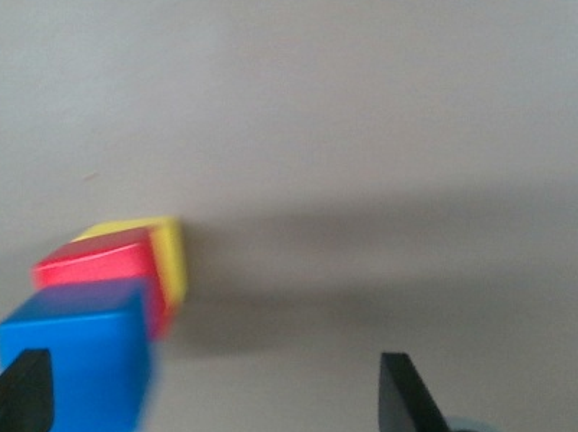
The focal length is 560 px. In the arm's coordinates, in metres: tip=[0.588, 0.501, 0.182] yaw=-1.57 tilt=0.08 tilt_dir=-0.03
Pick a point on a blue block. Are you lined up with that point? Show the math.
Blue block: pixel (90, 324)
Going straight down, the gripper lands at: (238, 249)
Gap right in the image ≈ -0.049 m
Gap up in the image ≈ 0.003 m
Image right, in the arm's axes = (cos(yaw), sin(yaw)) = (cos(-1.57), sin(-1.57)) = (0.001, -1.000)
Image up, in the arm's axes = (-sin(yaw), cos(yaw)) = (1.000, 0.001)
Move = gap right × image right + gap up × image up = -0.049 × (0.001, -1.000) + 0.003 × (1.000, 0.001) = (0.003, 0.049) m
Goal = tip + move = (0.588, 0.501) + (0.003, 0.049) = (0.591, 0.550) m
Length of the move = √(0.003² + 0.049²) = 0.049 m
Lined up (within 0.02 m)? 0.049 ≥ 0.02, so no
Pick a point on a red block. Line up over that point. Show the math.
Red block: pixel (118, 255)
Going straight down, the gripper lands at: (238, 249)
Gap right in the image ≈ -0.050 m
Gap up in the image ≈ 0.017 m
Image right, in the arm's axes = (cos(yaw), sin(yaw)) = (cos(-1.57), sin(-1.57)) = (0.001, -1.000)
Image up, in the arm's axes = (-sin(yaw), cos(yaw)) = (1.000, 0.001)
Move = gap right × image right + gap up × image up = -0.050 × (0.001, -1.000) + 0.017 × (1.000, 0.001) = (0.017, 0.050) m
Goal = tip + move = (0.588, 0.501) + (0.017, 0.050) = (0.605, 0.551) m
Length of the move = √(0.017² + 0.050²) = 0.053 m
Lined up before the move (within 0.02 m)? 0.053 ≥ 0.02, so no
